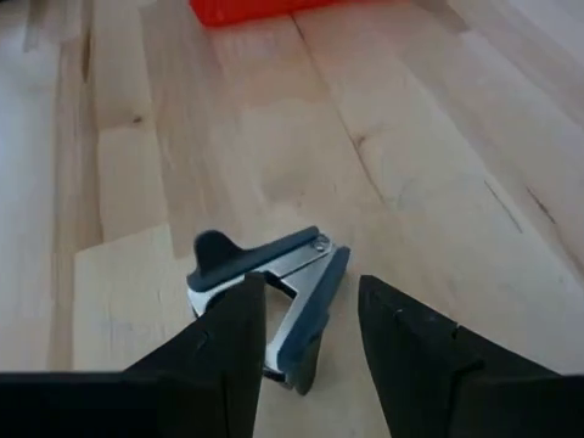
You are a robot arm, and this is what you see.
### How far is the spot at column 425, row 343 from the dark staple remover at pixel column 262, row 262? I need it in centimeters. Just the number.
8

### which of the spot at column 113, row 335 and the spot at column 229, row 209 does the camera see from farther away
spot at column 229, row 209

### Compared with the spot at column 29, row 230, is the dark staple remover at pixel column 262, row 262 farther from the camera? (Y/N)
N

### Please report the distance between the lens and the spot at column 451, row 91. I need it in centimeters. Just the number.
20

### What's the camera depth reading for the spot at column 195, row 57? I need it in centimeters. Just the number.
25

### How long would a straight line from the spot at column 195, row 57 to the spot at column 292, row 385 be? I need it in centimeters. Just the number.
21

